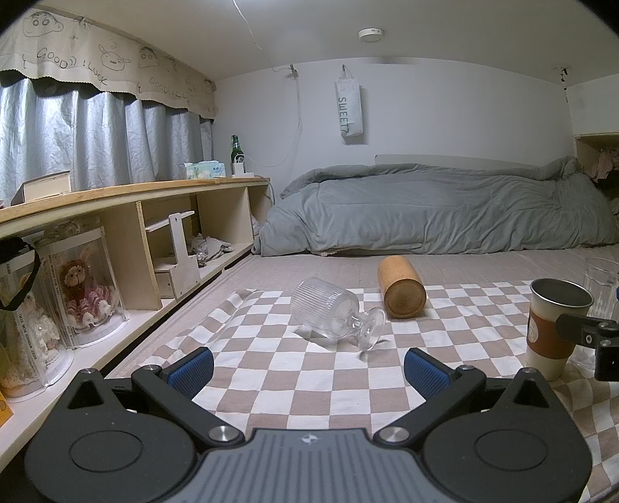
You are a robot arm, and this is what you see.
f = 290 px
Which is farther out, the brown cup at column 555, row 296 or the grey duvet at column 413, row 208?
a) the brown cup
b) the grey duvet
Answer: b
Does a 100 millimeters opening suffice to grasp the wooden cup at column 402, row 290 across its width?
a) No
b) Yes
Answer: b
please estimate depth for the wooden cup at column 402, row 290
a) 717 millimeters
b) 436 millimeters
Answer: b
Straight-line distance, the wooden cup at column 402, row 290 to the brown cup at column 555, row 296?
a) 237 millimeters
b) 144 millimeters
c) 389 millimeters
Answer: a
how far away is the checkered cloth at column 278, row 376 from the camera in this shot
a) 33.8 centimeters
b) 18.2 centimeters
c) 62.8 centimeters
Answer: a
